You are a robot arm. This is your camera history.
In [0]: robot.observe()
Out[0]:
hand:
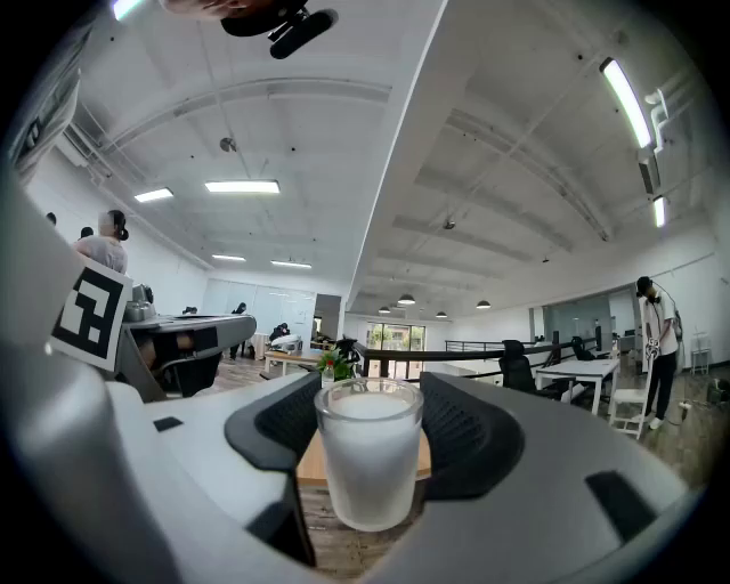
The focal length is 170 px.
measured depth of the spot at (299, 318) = 19.2 feet.
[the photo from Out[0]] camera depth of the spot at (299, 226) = 14.5 feet.
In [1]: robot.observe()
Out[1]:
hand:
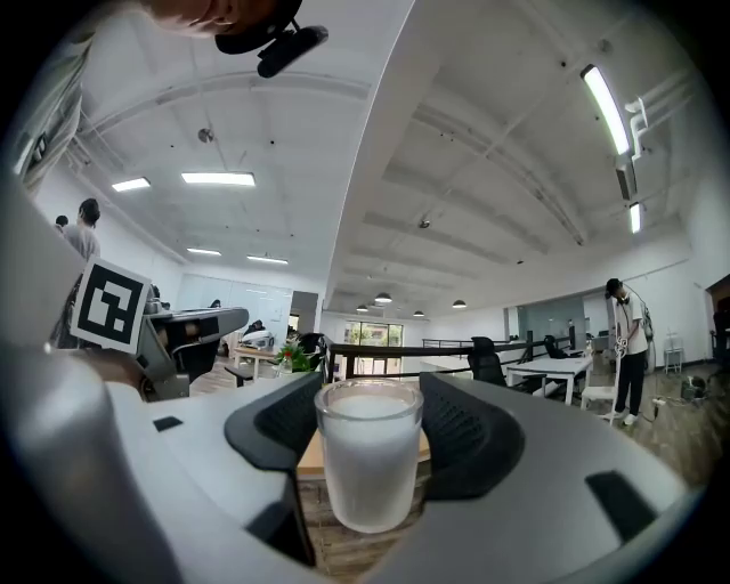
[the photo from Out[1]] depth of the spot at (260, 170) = 8.4 feet.
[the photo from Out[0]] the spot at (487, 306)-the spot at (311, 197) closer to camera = The spot at (311, 197).
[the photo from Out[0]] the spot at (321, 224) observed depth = 14.1 feet.
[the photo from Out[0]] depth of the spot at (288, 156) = 7.7 feet.
